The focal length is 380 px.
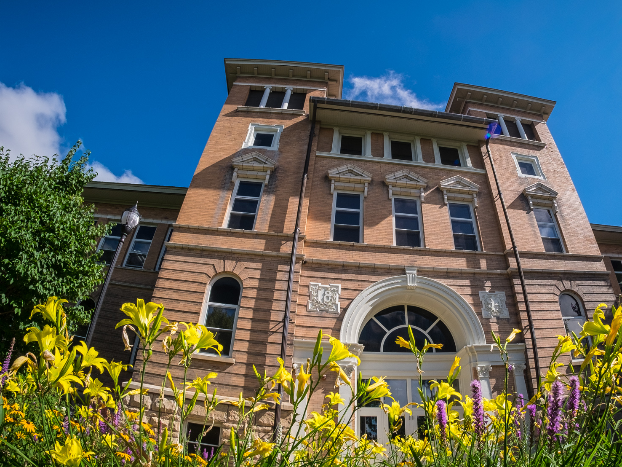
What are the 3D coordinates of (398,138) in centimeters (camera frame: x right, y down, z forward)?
(383, -403, 1571)

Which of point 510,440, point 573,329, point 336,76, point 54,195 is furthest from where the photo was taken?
point 336,76

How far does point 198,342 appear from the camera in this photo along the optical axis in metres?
2.01

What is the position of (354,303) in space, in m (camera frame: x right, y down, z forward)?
(1.42, 2.06, 11.40)

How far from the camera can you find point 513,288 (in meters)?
11.6

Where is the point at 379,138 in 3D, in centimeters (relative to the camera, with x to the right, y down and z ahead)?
(298, -401, 1562)

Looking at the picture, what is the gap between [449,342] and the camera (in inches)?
465

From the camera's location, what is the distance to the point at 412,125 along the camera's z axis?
15.2 metres

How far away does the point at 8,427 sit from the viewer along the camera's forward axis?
2884mm

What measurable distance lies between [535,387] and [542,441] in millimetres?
11564

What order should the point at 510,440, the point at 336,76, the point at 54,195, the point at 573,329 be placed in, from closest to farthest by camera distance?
the point at 510,440 → the point at 573,329 → the point at 54,195 → the point at 336,76

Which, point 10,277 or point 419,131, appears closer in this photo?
point 10,277

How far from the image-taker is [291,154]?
1471cm

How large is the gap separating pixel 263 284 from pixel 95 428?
9.45 meters

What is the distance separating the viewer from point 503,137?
15603 millimetres

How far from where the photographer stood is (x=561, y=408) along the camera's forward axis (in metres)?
2.02

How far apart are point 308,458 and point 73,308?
12.7 m

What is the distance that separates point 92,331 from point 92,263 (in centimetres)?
659

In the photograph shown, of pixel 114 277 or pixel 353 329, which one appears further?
pixel 114 277

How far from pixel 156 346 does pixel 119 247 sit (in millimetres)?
4453

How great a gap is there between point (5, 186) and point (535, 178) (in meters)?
17.9

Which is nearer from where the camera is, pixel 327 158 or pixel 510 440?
pixel 510 440

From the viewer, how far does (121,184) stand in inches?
763
